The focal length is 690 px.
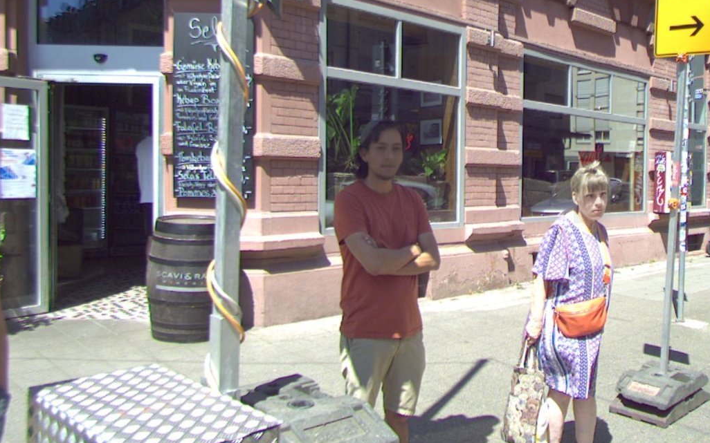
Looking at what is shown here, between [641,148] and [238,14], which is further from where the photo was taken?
[641,148]

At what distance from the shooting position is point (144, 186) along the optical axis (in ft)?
22.0

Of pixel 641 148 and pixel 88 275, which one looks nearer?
pixel 88 275

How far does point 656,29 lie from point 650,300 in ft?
14.1

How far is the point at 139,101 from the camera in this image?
21.9 feet

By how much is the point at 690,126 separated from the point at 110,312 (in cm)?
1008

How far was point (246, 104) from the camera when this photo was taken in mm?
6297

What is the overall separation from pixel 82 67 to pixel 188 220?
16.7 ft

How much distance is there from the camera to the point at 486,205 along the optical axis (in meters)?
8.29

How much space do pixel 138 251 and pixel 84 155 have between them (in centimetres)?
491

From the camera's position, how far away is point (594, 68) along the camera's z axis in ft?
34.7

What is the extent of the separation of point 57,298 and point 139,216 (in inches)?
84.5

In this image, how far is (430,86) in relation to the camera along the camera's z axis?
24.9 ft

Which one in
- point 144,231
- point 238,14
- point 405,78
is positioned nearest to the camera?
point 144,231

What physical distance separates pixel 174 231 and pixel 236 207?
427 centimetres

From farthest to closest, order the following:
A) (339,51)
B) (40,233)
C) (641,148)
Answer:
(339,51), (641,148), (40,233)

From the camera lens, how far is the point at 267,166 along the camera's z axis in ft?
21.2

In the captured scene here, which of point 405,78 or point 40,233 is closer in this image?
point 405,78

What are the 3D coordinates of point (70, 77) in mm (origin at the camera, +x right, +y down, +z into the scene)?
(-2574, -1290, 6757)

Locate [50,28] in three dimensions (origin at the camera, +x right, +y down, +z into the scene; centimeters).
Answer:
(-436, -272, 1070)

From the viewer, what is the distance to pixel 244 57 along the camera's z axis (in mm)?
6209

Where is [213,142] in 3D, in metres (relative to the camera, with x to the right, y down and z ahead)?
(-1.21, -0.68, 6.28)

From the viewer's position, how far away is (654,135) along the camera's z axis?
1096 cm
